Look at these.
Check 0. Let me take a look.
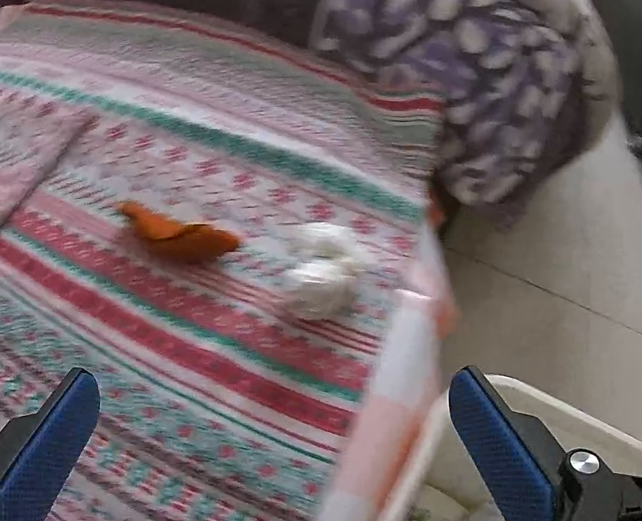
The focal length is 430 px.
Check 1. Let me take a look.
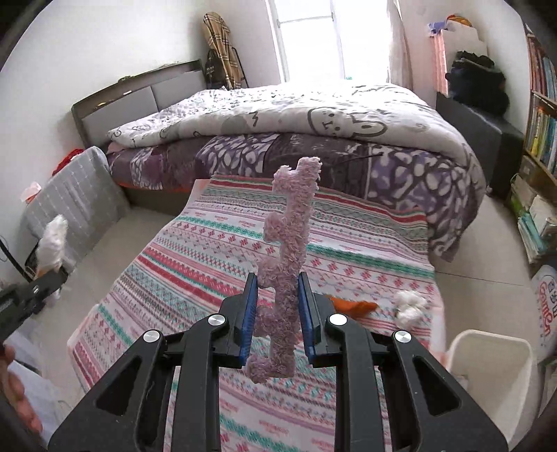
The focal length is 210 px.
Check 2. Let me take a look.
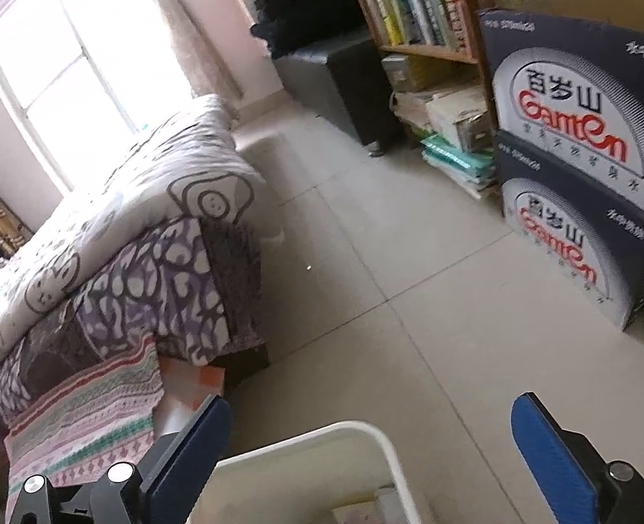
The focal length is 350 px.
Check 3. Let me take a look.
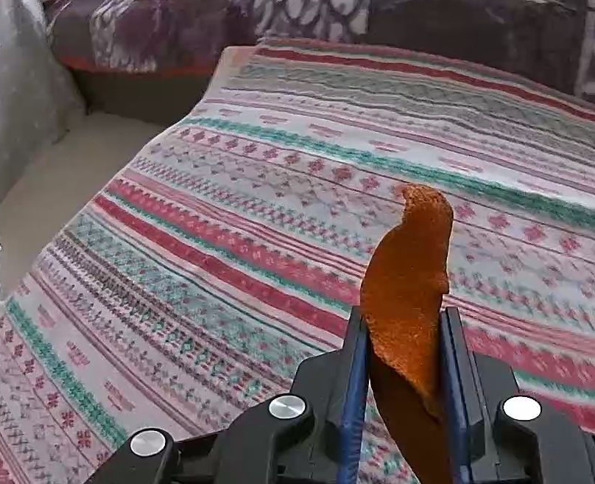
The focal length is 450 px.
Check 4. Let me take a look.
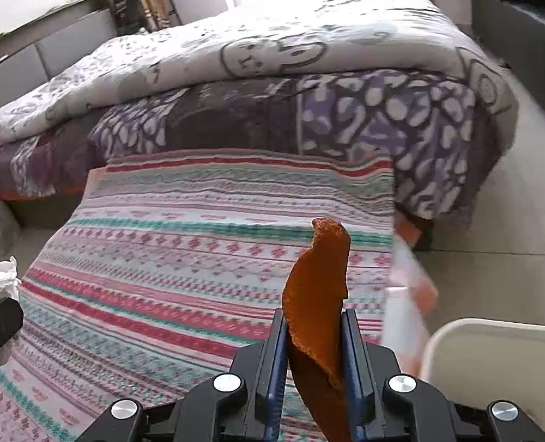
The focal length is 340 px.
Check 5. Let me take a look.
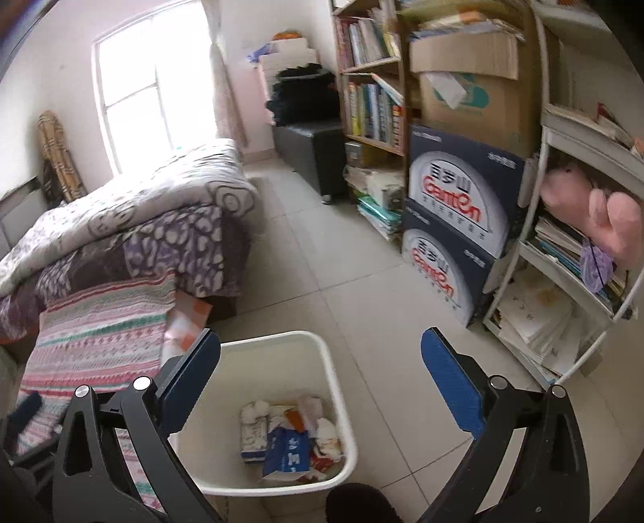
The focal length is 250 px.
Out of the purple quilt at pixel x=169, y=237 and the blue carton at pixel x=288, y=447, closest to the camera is the blue carton.
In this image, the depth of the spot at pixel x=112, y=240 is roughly 500 millimetres.
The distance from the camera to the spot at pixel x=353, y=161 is 1063 millimetres.
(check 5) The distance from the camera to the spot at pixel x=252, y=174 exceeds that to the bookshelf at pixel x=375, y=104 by 1169 millimetres.
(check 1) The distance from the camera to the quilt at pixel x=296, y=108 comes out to 562 millimetres.
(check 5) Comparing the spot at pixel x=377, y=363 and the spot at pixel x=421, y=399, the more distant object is the spot at pixel x=377, y=363.
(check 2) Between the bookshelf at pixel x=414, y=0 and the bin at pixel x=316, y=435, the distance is 896 millimetres.
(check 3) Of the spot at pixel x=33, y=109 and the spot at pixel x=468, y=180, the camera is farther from the spot at pixel x=33, y=109.
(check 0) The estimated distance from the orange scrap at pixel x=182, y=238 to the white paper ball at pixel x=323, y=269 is 84 millimetres.
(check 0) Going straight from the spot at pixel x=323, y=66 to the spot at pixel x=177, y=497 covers 400 millimetres.
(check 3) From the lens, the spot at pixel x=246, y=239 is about 395 millimetres away.
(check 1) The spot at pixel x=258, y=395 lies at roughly 215 millimetres from the camera.
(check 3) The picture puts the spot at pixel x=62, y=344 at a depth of 381 millimetres.
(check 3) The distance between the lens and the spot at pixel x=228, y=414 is 297 millimetres.
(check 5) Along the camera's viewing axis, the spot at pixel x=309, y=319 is 711 millimetres out.
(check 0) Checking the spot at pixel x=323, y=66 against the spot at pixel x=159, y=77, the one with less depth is the spot at pixel x=159, y=77.
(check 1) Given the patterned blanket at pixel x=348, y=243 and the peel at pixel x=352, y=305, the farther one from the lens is the patterned blanket.
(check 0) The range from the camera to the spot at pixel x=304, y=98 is 367 millimetres.
